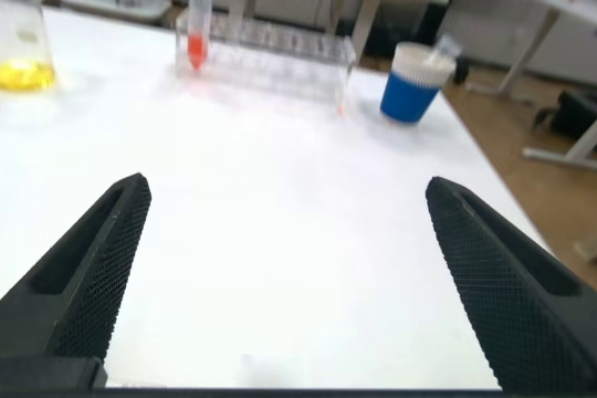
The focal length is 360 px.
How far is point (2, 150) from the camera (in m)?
0.335
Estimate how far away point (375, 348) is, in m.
0.251
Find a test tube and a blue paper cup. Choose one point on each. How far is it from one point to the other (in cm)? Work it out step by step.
Test tube: pixel (199, 29), depth ≈ 46.4 cm
Blue paper cup: pixel (420, 73), depth ≈ 44.6 cm
Offset across the image ≈ 28.7 cm
Depth offset = 46.4 - 44.6 = 1.8 cm
Straight-line distance = sqrt(offset across the image^2 + depth offset^2) = sqrt(28.7^2 + 1.8^2) = 28.8 cm
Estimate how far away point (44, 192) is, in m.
0.305
